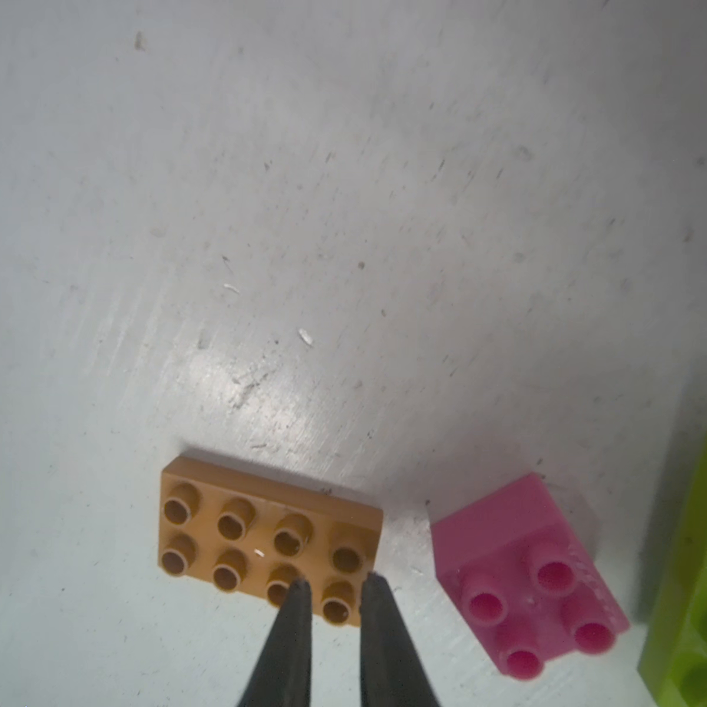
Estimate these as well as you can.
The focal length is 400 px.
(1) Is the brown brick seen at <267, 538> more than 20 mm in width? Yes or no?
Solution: yes
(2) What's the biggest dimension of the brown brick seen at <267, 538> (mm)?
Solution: 60 mm
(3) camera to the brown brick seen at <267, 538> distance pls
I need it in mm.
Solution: 111 mm
